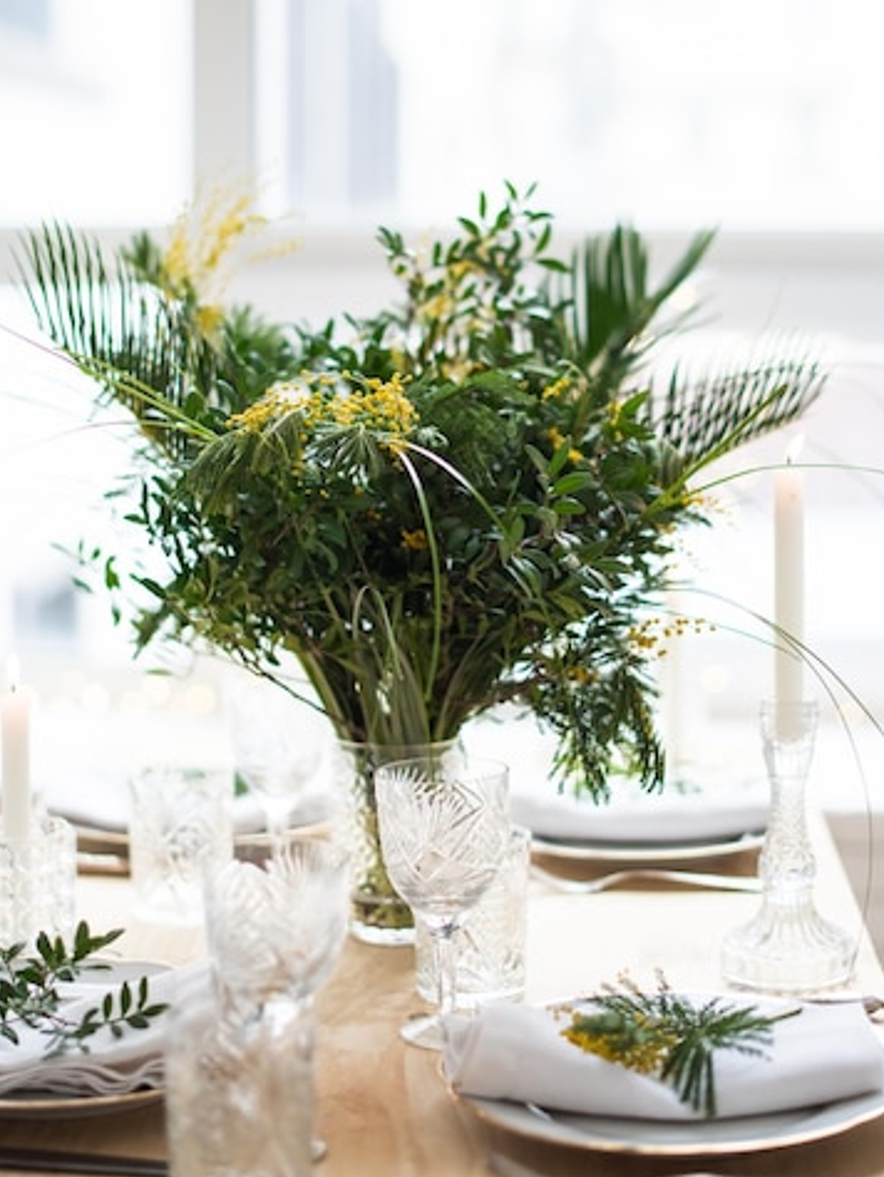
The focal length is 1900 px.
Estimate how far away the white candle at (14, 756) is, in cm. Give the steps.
Edge pixels: (15, 672), (15, 842)
True size ≈ 13.3 cm
Size in pixels = 842 − 672 = 170 px
Depth = focal length × true size ÷ size in pixels = 1900 × 13.3 ÷ 170 = 148.6 cm
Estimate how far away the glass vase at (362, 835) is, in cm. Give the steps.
Edge pixels: (400, 748), (397, 945)
True size ≈ 15.7 cm
Size in pixels = √((400 − 397)² + (945 − 748)²) = 197 px
Depth = focal length × true size ÷ size in pixels = 1900 × 15.7 ÷ 197 = 151.4 cm
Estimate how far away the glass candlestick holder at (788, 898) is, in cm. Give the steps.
Edge pixels: (797, 705), (797, 996)
True size ≈ 22.0 cm
Size in pixels = 996 − 705 = 291 px
Depth = focal length × true size ÷ size in pixels = 1900 × 22.0 ÷ 291 = 143.6 cm
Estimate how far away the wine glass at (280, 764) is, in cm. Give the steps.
Edge pixels: (251, 674), (271, 836)
True size ≈ 15.0 cm
Size in pixels = √((271 − 251)² + (836 − 674)²) = 163 px
Depth = focal length × true size ÷ size in pixels = 1900 × 15.0 ÷ 163 = 174.8 cm
